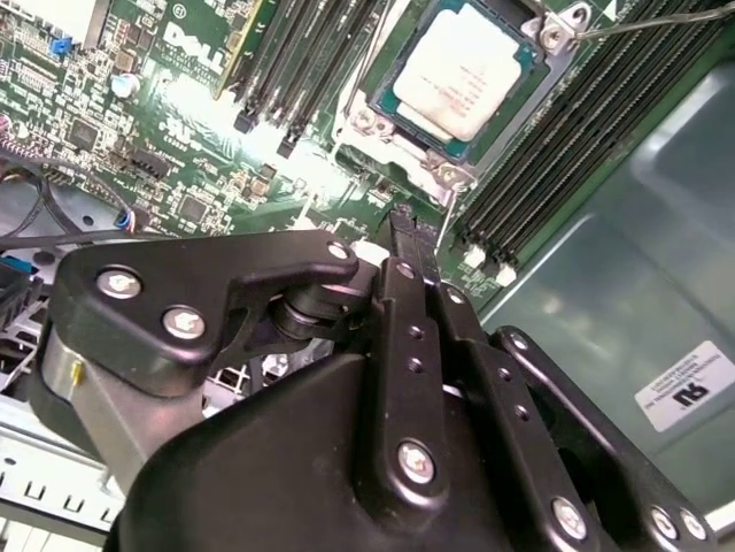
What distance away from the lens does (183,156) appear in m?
0.218

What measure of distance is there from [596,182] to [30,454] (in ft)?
0.972

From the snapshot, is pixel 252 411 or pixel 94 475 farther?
pixel 94 475

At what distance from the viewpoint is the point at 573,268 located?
0.215 metres

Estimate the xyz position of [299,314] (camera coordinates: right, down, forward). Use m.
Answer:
(-0.016, 0.010, 0.109)

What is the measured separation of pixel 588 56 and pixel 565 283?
0.326ft

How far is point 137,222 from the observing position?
224 mm

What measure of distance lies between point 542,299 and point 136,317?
19.9 centimetres

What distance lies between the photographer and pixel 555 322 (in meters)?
0.208

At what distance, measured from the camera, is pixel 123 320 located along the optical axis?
6.4 cm

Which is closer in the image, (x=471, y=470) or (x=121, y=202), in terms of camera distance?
(x=471, y=470)

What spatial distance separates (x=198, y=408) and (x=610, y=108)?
0.208 metres

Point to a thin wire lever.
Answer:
[448,214]

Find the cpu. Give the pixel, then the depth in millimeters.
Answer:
(464,68), 188 millimeters

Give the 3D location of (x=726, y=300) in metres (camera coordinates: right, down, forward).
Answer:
(0.116, 0.009, 0.145)

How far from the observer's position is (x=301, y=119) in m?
0.205

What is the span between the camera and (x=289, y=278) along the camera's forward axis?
0.323 feet

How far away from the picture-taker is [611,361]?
17.1 centimetres

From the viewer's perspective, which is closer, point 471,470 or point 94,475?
point 471,470
